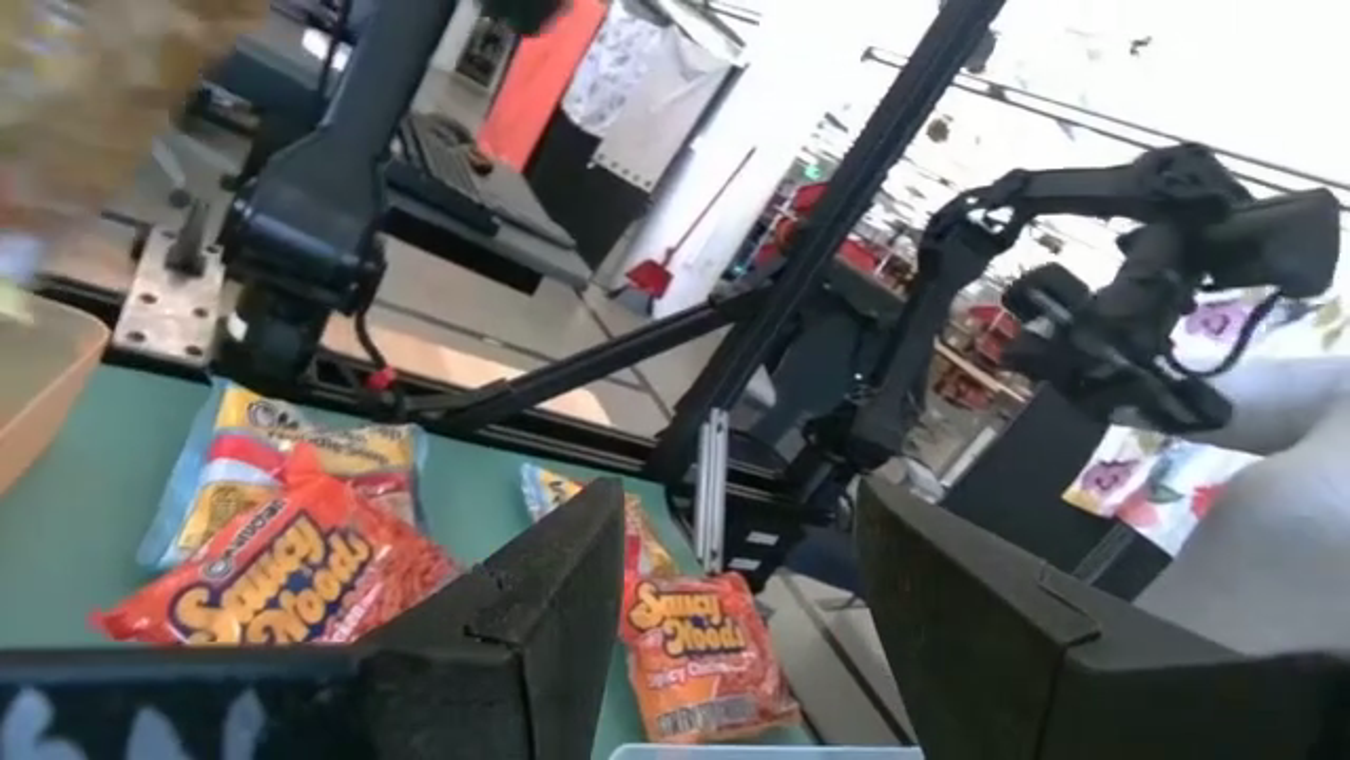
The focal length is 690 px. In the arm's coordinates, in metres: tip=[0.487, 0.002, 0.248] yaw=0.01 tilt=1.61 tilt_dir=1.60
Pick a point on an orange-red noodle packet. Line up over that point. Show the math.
Orange-red noodle packet: pixel (317, 566)
Where the gripper would land: below the image
Gap right in the image: about -0.095 m
Gap up in the image: about 0.172 m
Image right, in the arm's axes = (cos(yaw), sin(yaw)) = (cos(0.01), sin(0.01)) = (1.000, 0.010)
Image up, in the arm's axes = (-sin(yaw), cos(yaw)) = (-0.010, 1.000)
Move = gap right * image right + gap up * image up = -0.095 * (1.000, 0.010) + 0.172 * (-0.010, 1.000) = (-0.097, 0.171) m
Target = tip + move = (0.487, 0.002) + (-0.097, 0.171) = (0.390, 0.173) m
Distance to move = sqrt((-0.097)^2 + 0.171^2) = 0.197 m
Lined up to begin with (within 0.02 m)? 0.197 >= 0.02, so no
